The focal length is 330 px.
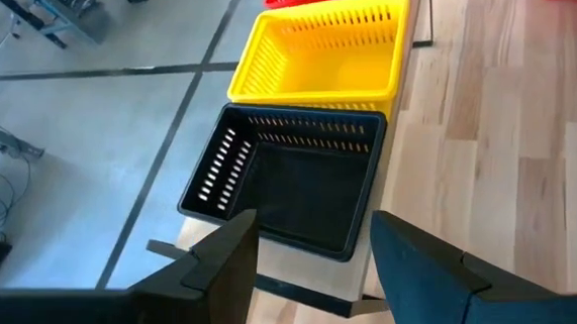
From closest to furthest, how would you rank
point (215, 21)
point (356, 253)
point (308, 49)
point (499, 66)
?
point (356, 253) < point (308, 49) < point (499, 66) < point (215, 21)

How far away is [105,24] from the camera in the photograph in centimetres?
300.6

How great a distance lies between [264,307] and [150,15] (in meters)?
2.964

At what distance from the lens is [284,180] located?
304 mm

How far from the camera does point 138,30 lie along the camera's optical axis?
271.5cm

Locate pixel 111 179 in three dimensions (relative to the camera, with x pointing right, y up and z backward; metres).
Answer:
(-1.077, -0.105, -1.989)

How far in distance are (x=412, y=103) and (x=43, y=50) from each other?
401.0 cm

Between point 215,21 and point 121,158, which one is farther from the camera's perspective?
point 215,21

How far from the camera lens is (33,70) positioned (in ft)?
10.427

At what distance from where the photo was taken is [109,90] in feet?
8.110

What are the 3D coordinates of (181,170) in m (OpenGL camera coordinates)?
(-0.585, -0.045, -1.790)

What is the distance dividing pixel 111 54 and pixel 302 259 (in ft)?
9.931

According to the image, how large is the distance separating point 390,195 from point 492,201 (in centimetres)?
11.5

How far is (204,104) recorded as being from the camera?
1964 mm

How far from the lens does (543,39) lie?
435 mm

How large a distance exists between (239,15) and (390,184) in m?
2.135

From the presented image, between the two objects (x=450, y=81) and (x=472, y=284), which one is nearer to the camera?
(x=472, y=284)

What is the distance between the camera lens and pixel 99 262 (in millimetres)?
1716

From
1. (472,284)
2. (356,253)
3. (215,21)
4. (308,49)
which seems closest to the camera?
(472,284)

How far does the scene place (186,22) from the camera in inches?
97.48

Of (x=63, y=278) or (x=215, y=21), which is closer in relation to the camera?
(x=63, y=278)

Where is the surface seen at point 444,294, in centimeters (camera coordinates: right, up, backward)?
(3.2, -2.7, -6.6)

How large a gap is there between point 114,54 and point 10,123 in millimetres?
1152
